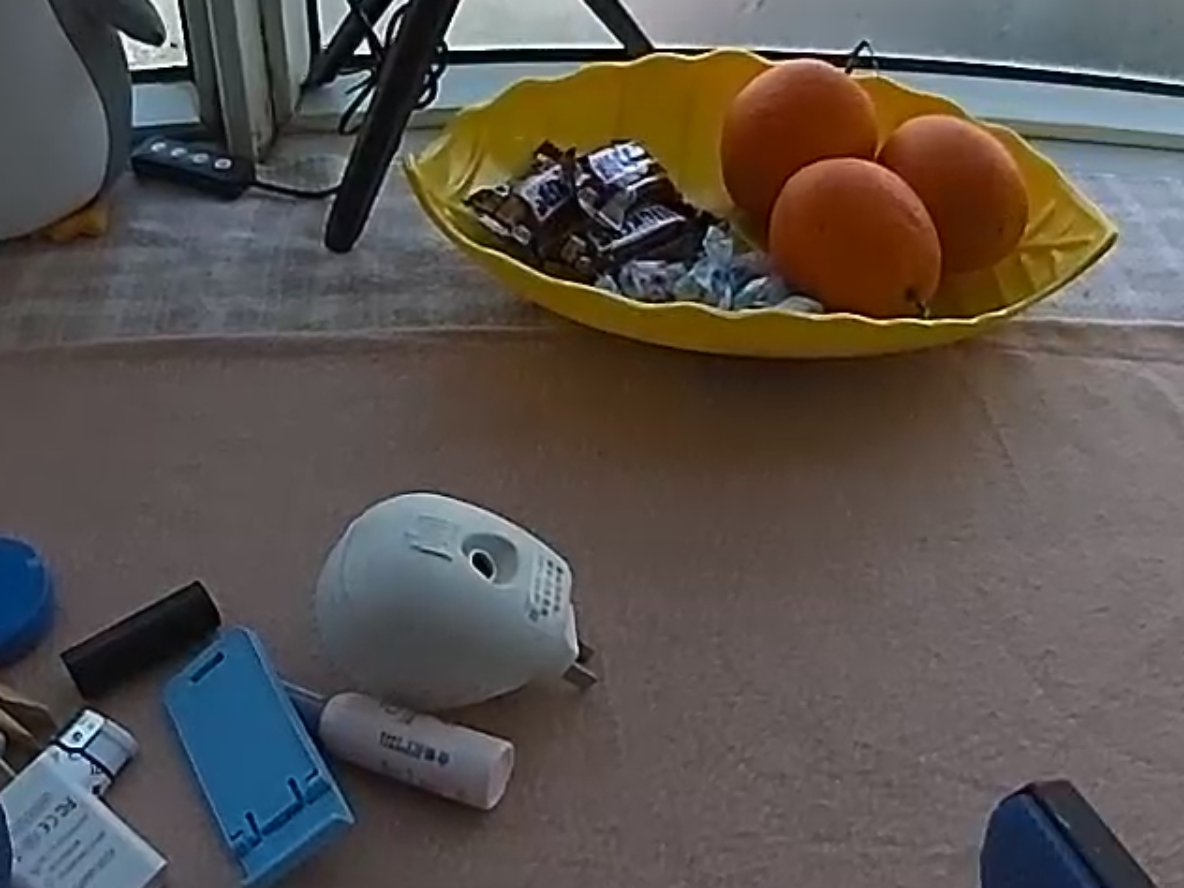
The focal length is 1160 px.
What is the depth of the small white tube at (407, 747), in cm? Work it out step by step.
Real span ≈ 5.8 cm
Edge pixels: (318, 718), (509, 782)
Apparent span = √((509 − 318)² + (782 − 718)²) = 201 px
Depth = focal length × real span / apparent span = 1160 × 5.8 / 201 = 33.5 cm
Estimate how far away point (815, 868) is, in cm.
30.3
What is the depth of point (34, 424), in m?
0.44
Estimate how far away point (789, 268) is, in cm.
45.4
